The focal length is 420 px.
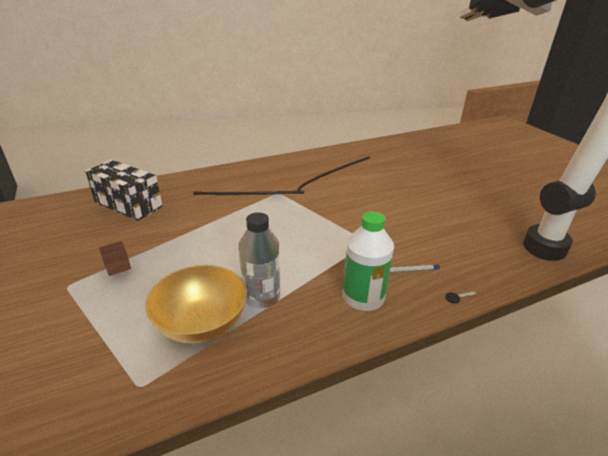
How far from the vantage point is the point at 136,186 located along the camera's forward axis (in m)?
0.76

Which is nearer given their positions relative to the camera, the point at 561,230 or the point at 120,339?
the point at 120,339

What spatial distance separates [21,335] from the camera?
55.7 centimetres

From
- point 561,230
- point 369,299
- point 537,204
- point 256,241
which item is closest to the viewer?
point 256,241

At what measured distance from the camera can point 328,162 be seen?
1.02 meters

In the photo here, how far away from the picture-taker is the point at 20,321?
57.8cm

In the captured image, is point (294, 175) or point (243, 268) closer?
point (243, 268)

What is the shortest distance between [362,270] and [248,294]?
0.546ft

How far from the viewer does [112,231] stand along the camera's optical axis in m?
0.76

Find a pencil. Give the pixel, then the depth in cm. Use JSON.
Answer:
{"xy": [414, 268], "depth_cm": 67.8}

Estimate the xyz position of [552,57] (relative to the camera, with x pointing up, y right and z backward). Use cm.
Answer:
(70.8, 103.2, -172.6)

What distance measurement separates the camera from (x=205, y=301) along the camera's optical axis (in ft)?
1.99

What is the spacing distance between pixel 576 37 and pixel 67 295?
6.331 ft

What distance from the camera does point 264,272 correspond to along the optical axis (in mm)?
569

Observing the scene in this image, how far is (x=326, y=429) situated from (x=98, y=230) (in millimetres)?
932

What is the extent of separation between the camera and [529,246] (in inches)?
28.37

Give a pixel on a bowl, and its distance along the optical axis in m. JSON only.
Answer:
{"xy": [197, 303], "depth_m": 0.605}

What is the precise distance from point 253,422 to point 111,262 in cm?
87.6

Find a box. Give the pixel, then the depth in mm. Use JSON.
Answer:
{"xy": [124, 189], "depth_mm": 761}

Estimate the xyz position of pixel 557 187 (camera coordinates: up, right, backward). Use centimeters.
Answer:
(6.4, 39.9, -65.5)
